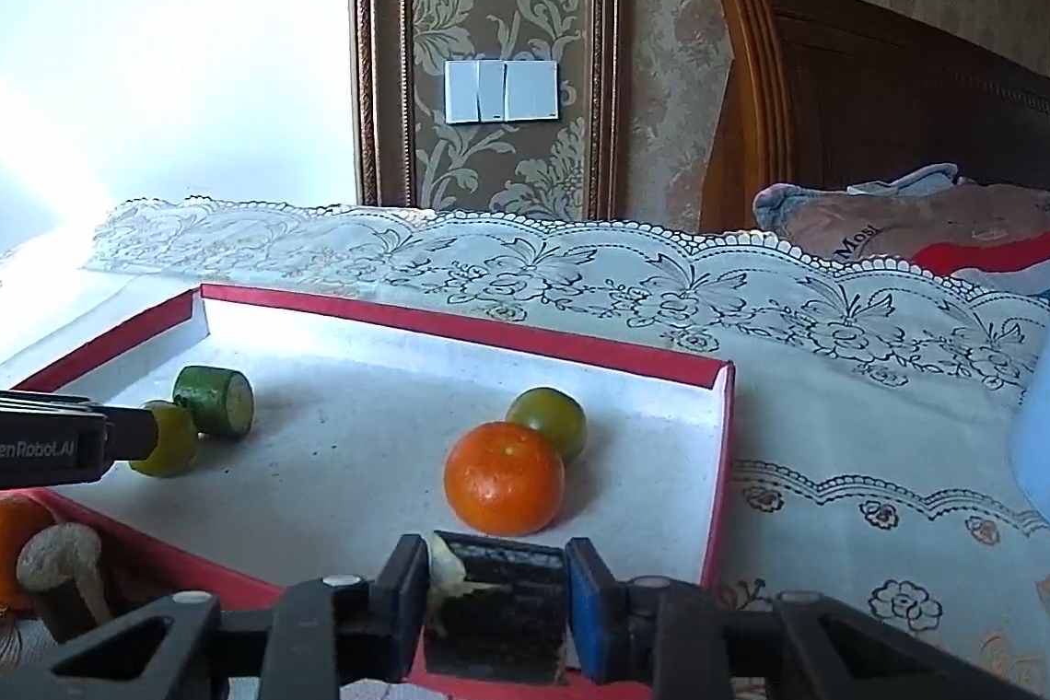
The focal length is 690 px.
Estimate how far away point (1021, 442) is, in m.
0.275
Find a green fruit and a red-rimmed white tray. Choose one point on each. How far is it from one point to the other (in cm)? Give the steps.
Green fruit: at (542, 409), depth ~ 27.2 cm
Red-rimmed white tray: at (364, 392), depth ~ 34.3 cm
Difference in the image plane ~ 8.5 cm
Depth difference = 34.3 - 27.2 = 7.1 cm
Total distance = sqrt(difference in the image plane**2 + depth difference**2) = sqrt(8.5**2 + 7.1**2) = 11.1 cm
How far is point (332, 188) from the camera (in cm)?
91.4
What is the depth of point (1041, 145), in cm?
156.9
